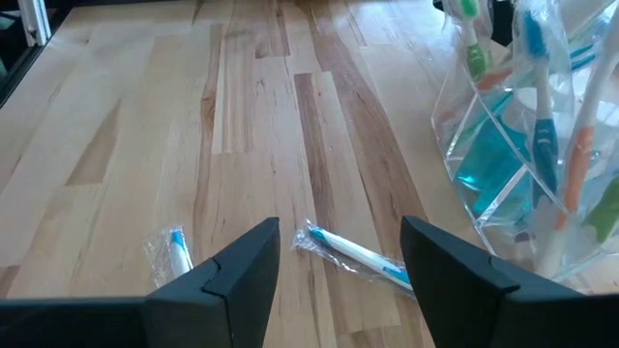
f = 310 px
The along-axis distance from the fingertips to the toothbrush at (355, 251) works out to 10 cm.
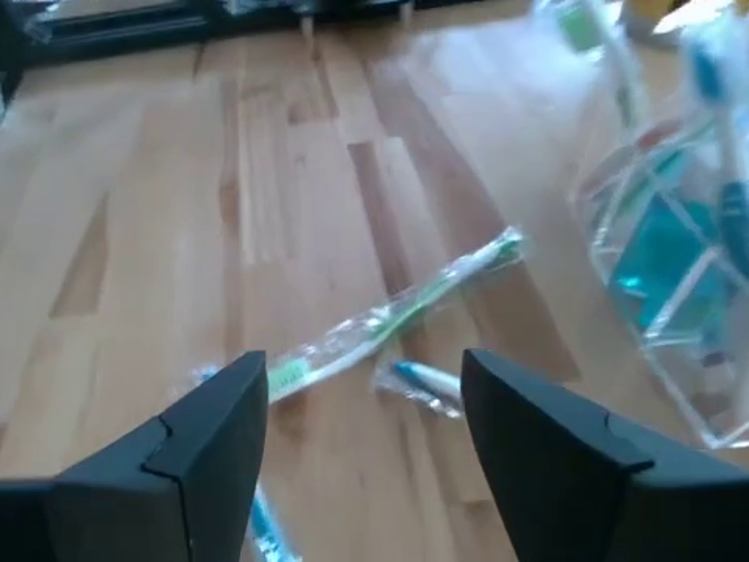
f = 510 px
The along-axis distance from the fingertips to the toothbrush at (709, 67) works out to 8 cm.
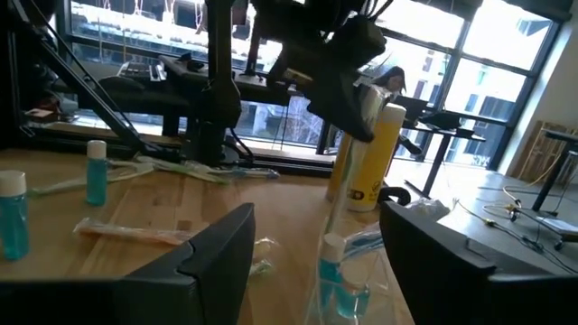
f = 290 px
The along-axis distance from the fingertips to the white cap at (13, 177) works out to 16 cm.
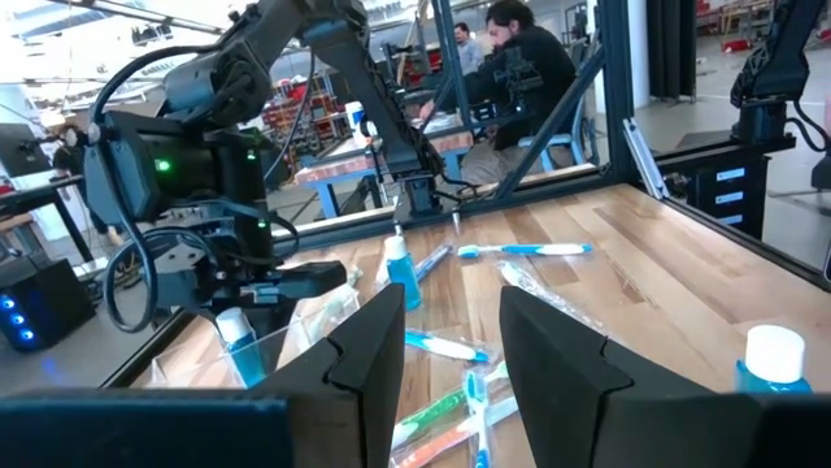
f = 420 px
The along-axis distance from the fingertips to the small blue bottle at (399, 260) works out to 35 cm.
